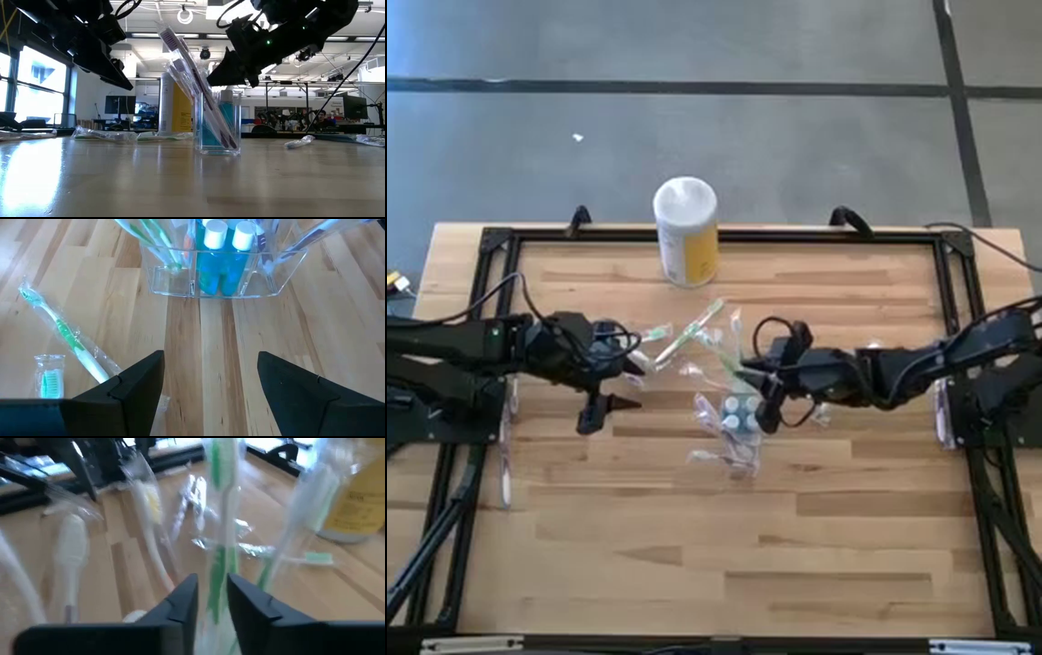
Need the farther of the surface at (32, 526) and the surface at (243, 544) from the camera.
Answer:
the surface at (32, 526)
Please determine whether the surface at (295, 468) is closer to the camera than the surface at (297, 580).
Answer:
no
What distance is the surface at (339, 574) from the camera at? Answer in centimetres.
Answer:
24.4cm
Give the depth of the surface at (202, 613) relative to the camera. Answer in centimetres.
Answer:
22.4cm
